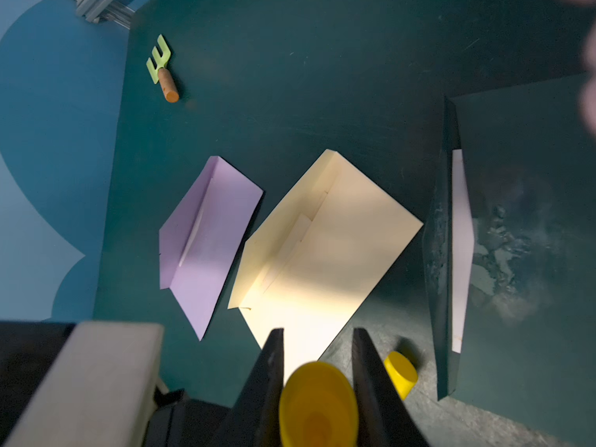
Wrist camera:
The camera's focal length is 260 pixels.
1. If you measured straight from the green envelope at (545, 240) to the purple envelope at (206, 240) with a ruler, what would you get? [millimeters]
379 millimeters
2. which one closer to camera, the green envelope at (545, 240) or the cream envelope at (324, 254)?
the green envelope
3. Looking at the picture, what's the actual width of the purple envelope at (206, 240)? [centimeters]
11.4 centimeters
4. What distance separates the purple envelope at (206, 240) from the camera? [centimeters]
38.9 centimeters
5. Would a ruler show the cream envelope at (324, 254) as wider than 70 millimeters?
yes
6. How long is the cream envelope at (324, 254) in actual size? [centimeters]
22.2 centimeters
